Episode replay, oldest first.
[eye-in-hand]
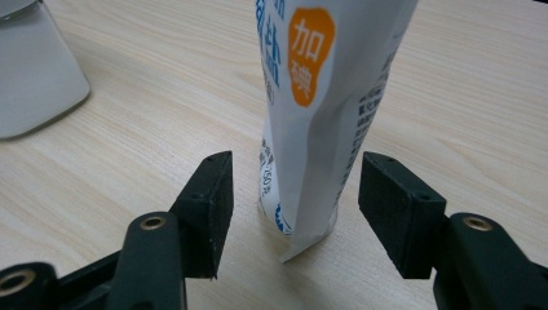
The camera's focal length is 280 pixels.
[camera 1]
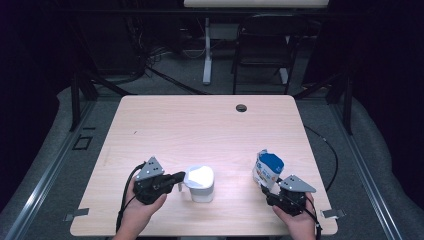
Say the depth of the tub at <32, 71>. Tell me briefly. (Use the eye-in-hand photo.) 6.5 inches.
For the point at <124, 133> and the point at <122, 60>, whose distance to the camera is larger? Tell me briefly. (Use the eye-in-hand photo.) The point at <122, 60> is more distant.
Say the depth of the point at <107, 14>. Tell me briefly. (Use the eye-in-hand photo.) 11.3 inches from the camera.
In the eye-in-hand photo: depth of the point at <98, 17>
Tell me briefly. Roughly 11.1 inches.
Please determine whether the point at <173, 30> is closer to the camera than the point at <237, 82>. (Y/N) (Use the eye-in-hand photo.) N
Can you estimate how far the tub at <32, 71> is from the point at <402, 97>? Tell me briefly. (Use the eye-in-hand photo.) Around 9.9 inches, point to point.
